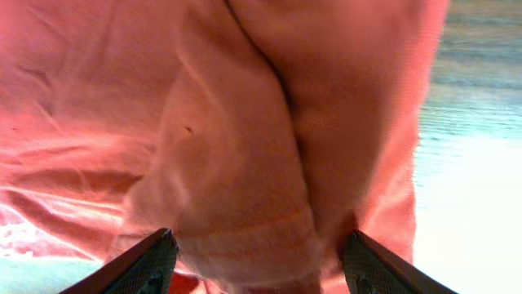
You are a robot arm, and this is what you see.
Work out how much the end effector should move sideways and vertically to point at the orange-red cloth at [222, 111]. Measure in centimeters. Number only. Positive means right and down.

-1.4, -4.2

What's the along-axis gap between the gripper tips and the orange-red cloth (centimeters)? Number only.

2.4

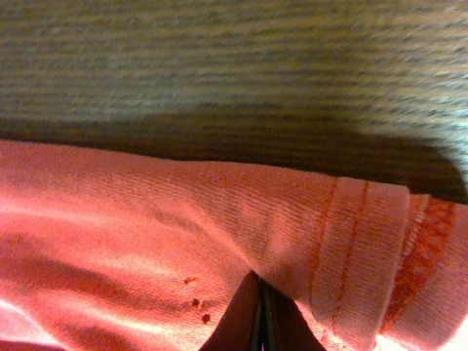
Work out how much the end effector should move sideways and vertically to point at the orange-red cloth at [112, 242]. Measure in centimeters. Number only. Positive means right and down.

-4.6, -1.2

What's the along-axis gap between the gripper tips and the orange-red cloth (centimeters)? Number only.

0.8

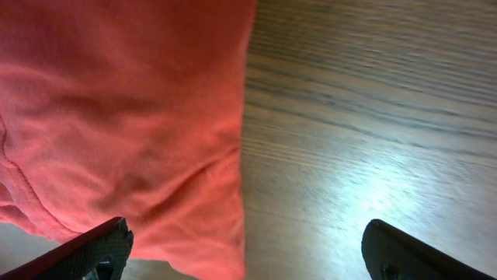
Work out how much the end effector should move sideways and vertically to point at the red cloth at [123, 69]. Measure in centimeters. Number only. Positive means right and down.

-5.9, -5.2

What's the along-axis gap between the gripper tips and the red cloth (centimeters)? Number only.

5.1

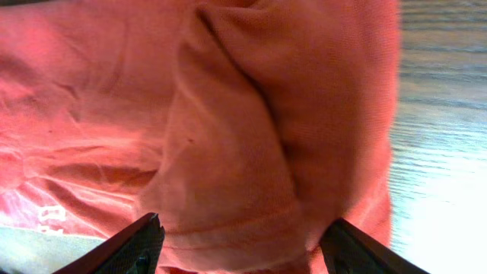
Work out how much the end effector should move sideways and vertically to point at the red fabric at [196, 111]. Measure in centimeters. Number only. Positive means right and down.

-2.0, -3.6

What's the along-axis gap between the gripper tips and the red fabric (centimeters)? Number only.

3.2

